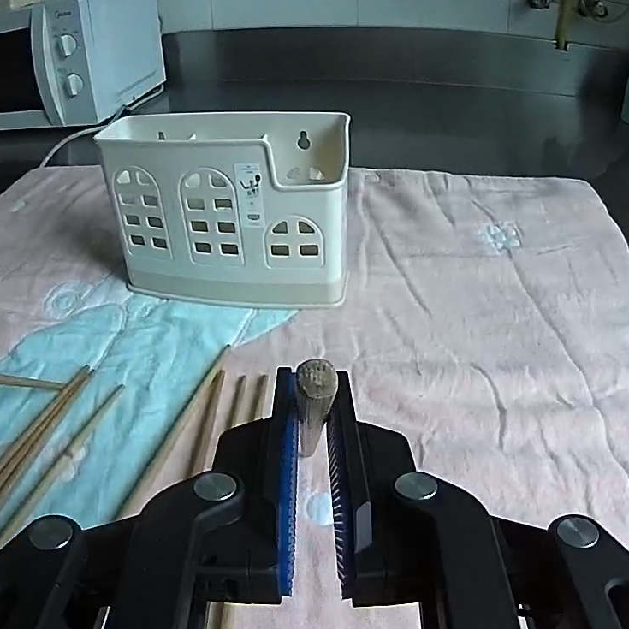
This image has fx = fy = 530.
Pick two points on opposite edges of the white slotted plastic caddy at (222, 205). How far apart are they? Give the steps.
Actual span ≈ 15.7 cm
Edges: (222, 112), (222, 303)
Span in pixels = 303 - 112 = 191 px
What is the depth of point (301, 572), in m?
0.239
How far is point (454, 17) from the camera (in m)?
1.020
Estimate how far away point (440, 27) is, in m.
1.038
